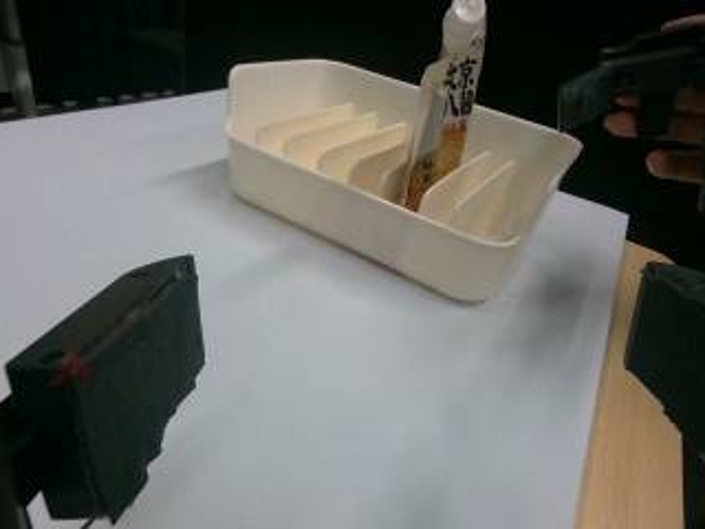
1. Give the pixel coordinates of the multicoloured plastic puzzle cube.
multicoloured plastic puzzle cube not found
2. Range to the white-capped printed sauce pouch?
around 28.2 centimeters
3. I need to know which is nearer the camera, the spot at 78,84 or the spot at 124,400.
the spot at 124,400
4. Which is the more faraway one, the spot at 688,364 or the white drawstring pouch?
no white drawstring pouch in this image
